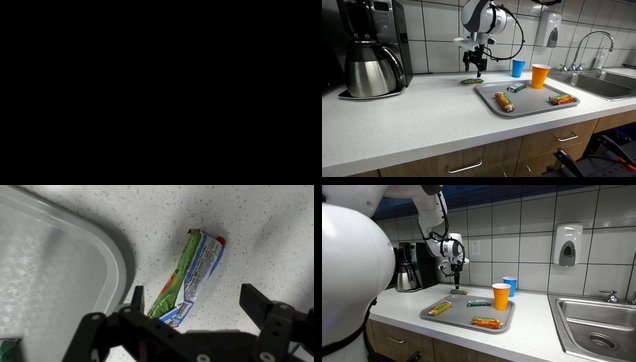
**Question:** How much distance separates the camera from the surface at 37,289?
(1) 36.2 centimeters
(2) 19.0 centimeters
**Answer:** (2)

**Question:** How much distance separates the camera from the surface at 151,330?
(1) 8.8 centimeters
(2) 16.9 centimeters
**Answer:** (1)

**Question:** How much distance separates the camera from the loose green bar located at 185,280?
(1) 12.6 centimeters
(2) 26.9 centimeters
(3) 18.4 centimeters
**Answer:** (3)

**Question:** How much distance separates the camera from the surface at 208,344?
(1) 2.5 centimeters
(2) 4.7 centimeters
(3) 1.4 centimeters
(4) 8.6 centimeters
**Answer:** (4)

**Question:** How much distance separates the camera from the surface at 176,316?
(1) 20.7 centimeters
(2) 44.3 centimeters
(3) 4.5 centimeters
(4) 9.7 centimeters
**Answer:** (1)

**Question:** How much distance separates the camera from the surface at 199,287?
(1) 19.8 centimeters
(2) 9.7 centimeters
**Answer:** (1)

